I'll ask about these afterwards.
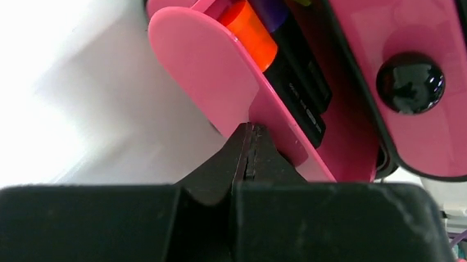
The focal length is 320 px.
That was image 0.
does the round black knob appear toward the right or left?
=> right
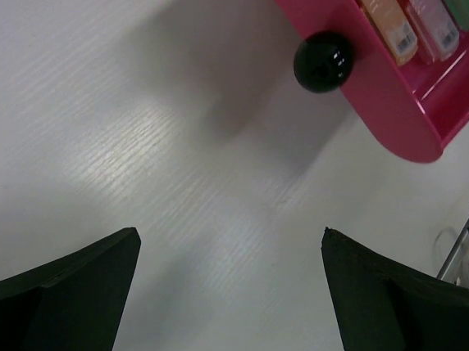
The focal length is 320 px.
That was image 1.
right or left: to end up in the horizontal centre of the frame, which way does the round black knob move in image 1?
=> left
